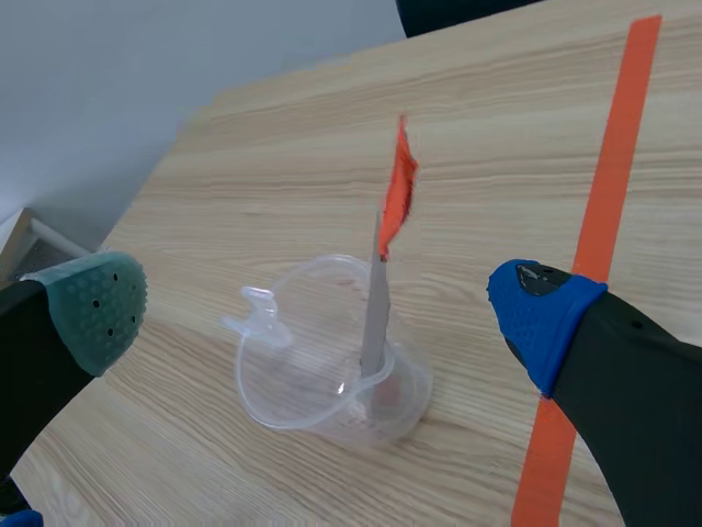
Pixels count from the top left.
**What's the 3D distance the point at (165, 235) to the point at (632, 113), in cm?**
About 52 cm.

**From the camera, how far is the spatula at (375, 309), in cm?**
About 18 cm.

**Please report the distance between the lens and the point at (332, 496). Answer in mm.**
About 257 mm.

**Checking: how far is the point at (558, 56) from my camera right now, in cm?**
About 36 cm.

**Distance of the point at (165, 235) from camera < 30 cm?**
Nope.

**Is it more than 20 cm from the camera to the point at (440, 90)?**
Yep.

